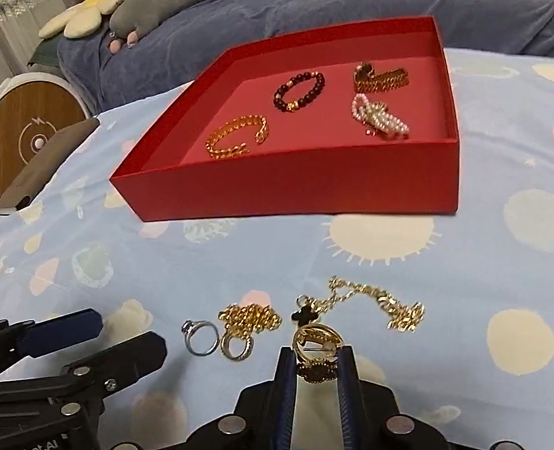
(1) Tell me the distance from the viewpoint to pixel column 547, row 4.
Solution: 48.1 centimeters
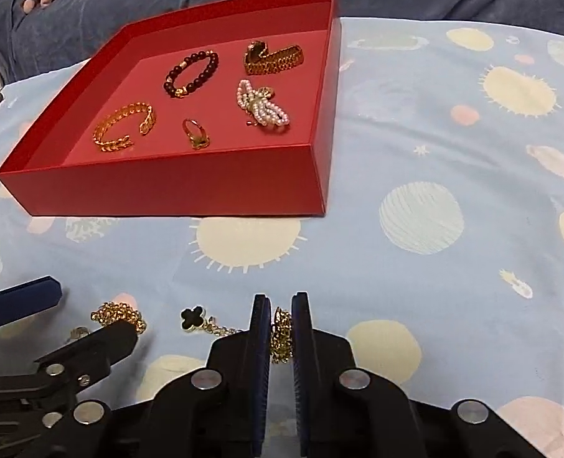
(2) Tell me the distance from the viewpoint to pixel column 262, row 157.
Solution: 17.7 centimeters
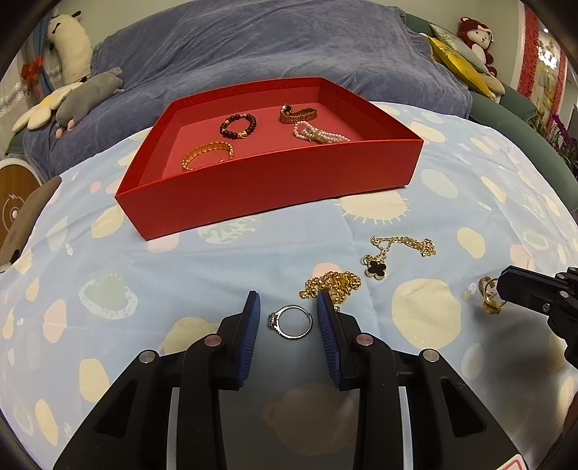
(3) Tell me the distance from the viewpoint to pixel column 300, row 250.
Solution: 14.9 centimeters
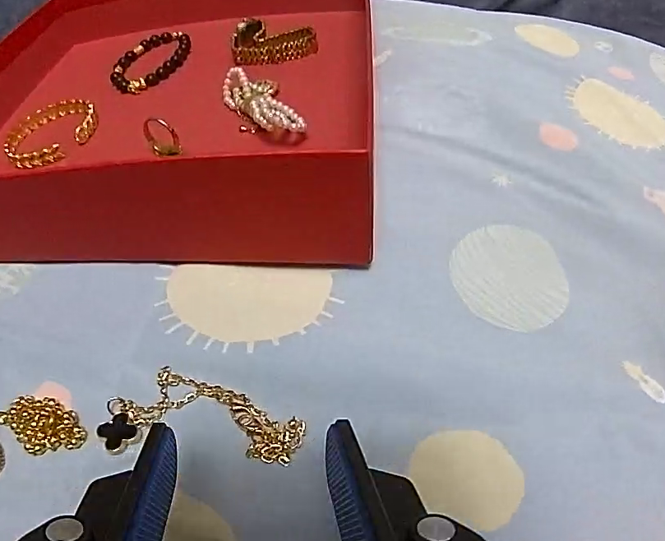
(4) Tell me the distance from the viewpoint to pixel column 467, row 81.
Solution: 26.1 centimeters
